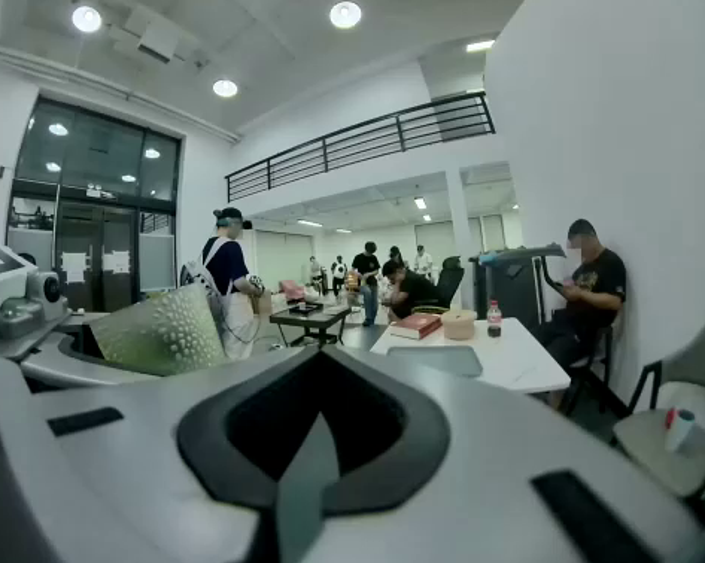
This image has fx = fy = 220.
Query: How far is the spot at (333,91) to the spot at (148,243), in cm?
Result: 545.3
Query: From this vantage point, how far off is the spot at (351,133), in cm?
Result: 380.2
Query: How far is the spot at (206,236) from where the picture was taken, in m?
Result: 4.756
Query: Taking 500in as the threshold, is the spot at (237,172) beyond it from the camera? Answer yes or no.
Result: No
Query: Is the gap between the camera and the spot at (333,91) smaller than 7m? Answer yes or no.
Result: Yes
